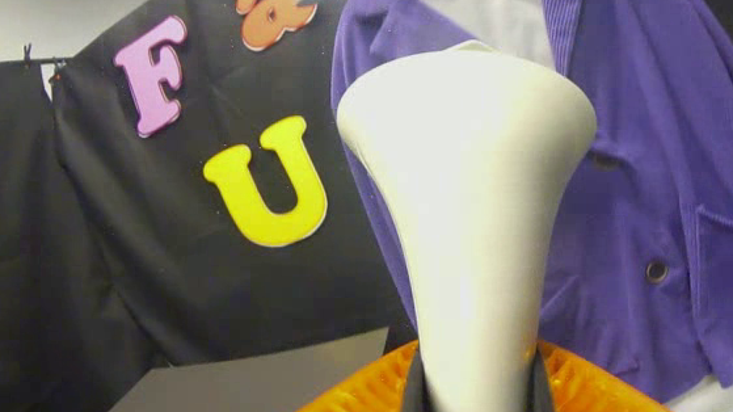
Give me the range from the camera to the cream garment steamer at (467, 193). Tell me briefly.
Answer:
Depth: 12.2 centimeters.
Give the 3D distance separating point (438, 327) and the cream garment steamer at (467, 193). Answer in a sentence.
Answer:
They're about 4.7 centimeters apart.
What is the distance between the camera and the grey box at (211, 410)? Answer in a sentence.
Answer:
The camera is 52.0 centimeters from the grey box at (211, 410).
